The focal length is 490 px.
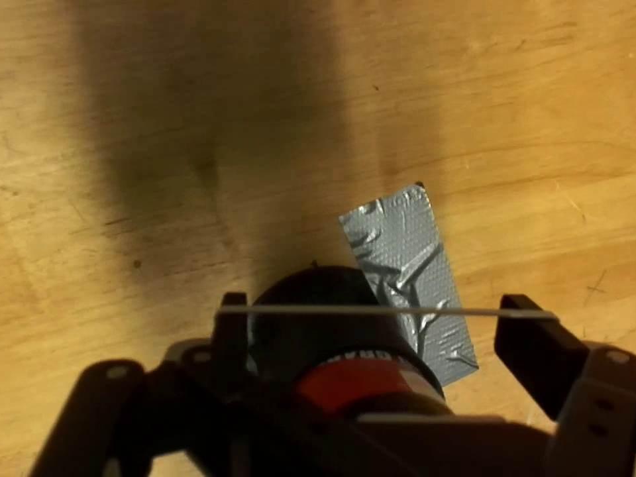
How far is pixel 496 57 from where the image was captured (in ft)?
0.847

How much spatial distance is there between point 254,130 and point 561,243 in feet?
0.629

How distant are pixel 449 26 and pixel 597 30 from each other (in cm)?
8.1

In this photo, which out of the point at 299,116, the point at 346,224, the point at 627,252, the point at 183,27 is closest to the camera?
the point at 183,27

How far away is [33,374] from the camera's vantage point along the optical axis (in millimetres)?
252

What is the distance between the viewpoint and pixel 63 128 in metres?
0.223

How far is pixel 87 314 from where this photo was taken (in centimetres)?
24.9

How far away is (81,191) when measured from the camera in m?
0.232

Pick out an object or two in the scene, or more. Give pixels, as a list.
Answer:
- thin pale band [320, 309]

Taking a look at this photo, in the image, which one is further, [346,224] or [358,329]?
[346,224]

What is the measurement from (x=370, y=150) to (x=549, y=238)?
0.123 meters

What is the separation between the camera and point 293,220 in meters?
0.259

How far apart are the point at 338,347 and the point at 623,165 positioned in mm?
203

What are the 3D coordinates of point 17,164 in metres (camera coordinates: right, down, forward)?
(-0.143, -0.035, 0.222)

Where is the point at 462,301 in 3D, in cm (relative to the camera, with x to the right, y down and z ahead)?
(8.5, 3.7, 29.4)

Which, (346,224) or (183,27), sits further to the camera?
(346,224)

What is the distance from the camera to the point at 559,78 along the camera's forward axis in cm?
26.8

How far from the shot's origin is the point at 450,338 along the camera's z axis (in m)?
0.299
